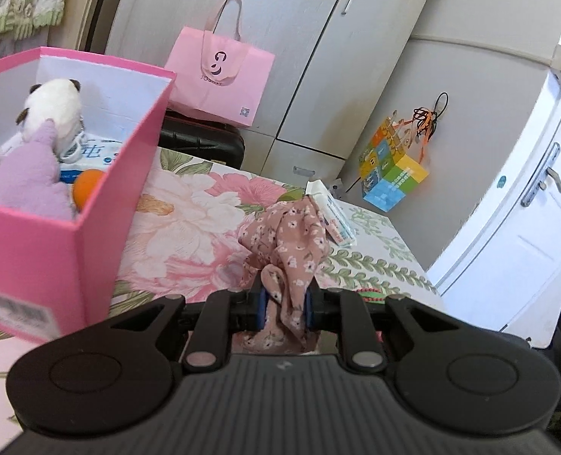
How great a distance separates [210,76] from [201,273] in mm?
714

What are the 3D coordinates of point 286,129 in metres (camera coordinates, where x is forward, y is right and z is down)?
(1.038, 0.024, -0.375)

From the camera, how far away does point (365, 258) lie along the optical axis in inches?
13.70

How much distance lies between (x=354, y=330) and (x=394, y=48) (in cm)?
117.6

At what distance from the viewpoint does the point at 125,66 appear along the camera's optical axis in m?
0.257

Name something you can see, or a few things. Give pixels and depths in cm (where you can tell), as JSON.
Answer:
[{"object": "scrunchie", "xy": [289, 239], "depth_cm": 14.3}, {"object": "box", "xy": [100, 220], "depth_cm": 10.3}, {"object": "white plush", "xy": [57, 110], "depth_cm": 18.5}, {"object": "purple plush", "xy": [28, 178]}, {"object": "orange ball", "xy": [87, 182], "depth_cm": 18.6}]

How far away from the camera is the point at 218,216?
0.969 ft

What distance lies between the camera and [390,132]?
2.718 feet

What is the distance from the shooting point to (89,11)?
624 mm

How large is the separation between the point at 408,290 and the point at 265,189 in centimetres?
23.3

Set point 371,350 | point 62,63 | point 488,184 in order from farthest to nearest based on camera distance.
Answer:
point 488,184 > point 62,63 > point 371,350

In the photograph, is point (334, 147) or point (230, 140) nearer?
point (230, 140)

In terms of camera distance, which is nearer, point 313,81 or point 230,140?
point 230,140

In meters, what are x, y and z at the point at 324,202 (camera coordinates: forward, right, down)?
(0.318, 0.050, -0.028)

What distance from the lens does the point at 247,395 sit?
0.052 meters

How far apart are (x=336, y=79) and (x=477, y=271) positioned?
2.755ft

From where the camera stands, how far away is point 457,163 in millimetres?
665

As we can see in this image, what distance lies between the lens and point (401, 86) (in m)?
0.946
